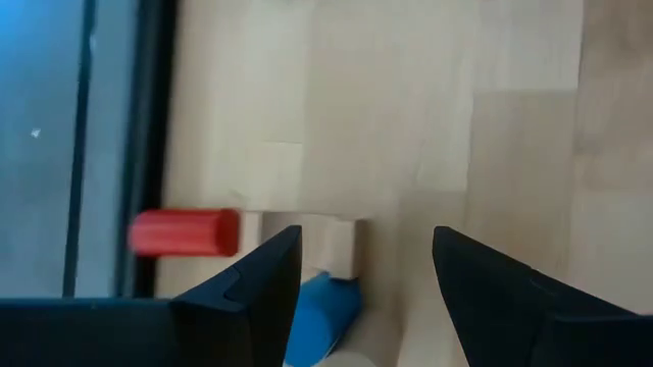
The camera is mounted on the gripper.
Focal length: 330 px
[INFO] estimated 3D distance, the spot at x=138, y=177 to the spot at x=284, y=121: 4.0 in
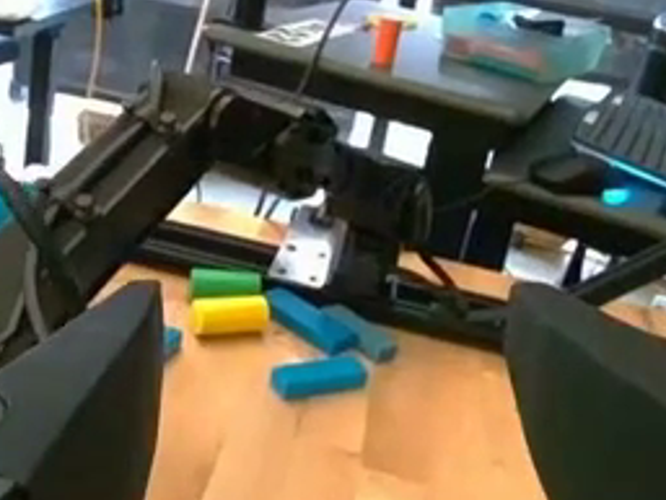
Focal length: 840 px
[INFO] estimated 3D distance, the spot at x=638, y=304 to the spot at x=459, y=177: 10.9 in
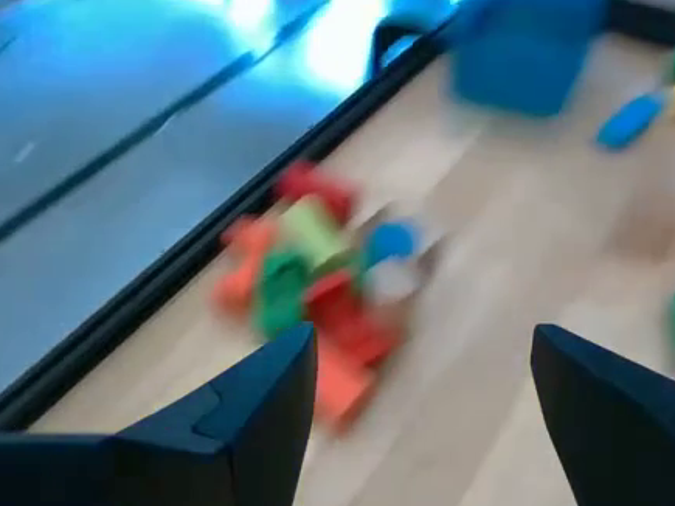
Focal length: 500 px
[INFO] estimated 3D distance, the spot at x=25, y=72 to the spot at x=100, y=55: 12.0 in
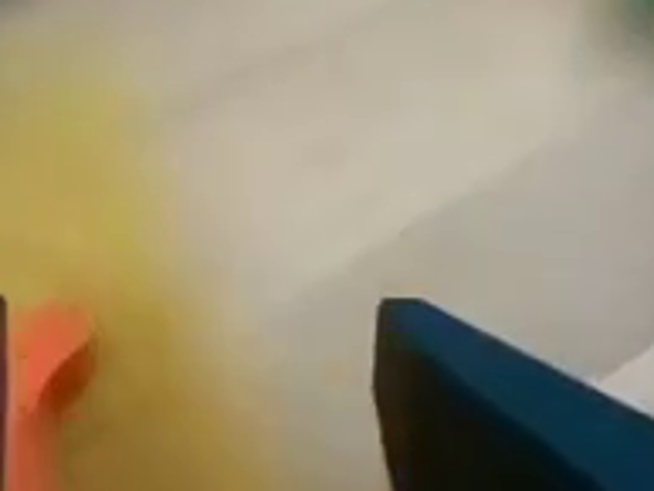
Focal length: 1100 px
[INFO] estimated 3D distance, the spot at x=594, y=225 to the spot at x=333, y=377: 2.6 in
